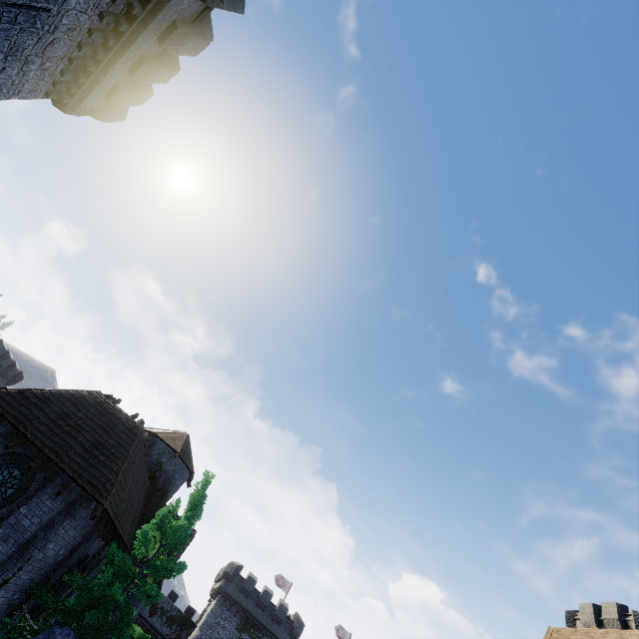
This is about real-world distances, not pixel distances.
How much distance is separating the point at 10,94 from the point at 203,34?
8723 mm

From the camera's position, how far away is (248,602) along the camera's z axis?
39.4 metres

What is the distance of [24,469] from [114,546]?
4.57 meters

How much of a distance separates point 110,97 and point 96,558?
2291 centimetres

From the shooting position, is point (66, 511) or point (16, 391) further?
point (16, 391)

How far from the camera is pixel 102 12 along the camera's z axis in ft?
36.1

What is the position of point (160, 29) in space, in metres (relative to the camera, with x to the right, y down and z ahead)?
(-6.16, -11.21, 12.35)

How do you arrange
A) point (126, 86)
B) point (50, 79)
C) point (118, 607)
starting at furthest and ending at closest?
point (118, 607), point (126, 86), point (50, 79)

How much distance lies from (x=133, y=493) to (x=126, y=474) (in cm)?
400

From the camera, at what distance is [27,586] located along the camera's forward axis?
11.4 meters

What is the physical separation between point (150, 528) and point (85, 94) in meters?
20.0

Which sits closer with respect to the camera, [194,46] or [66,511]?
[66,511]

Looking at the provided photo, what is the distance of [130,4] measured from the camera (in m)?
10.9

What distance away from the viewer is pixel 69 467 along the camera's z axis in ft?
39.4

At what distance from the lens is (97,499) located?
11.6 m

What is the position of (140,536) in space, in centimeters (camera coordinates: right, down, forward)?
(-763, 925, 1361)

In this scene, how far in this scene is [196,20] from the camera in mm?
12523

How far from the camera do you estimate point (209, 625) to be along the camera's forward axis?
37.4 meters

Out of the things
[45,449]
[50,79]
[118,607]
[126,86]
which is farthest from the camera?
[118,607]

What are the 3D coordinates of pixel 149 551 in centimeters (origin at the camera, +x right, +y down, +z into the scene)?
(-733, 1000, 1376)

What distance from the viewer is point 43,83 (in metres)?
13.8

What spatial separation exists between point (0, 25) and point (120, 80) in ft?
17.7
